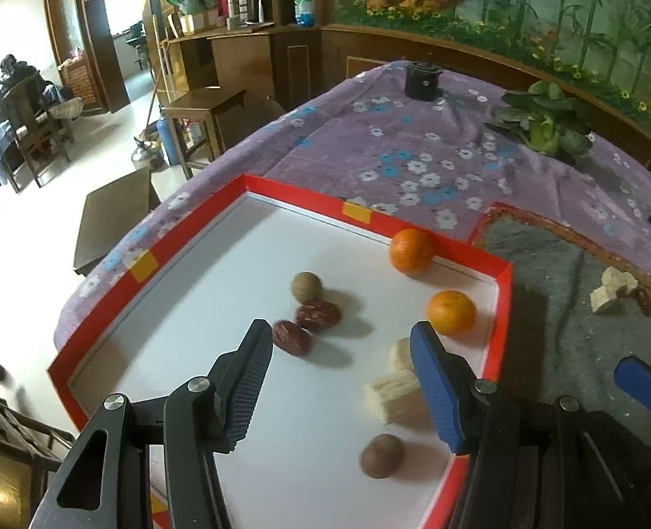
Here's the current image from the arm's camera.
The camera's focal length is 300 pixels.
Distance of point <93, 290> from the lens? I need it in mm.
The z-distance from the camera to point <93, 290> is 222 millimetres.
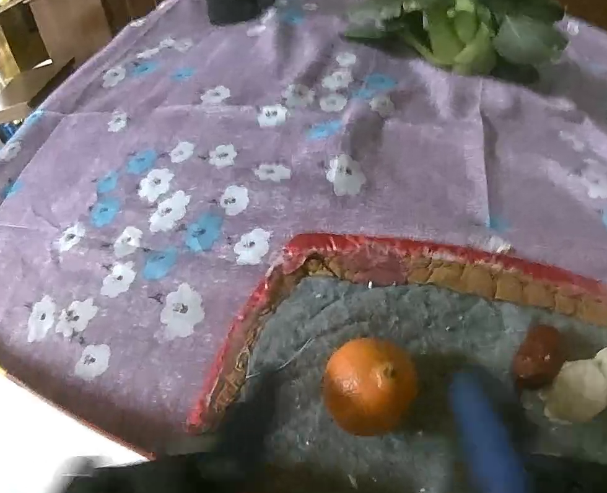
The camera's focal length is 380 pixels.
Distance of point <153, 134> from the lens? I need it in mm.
The z-distance from the camera to point <153, 134> is 246 millimetres.
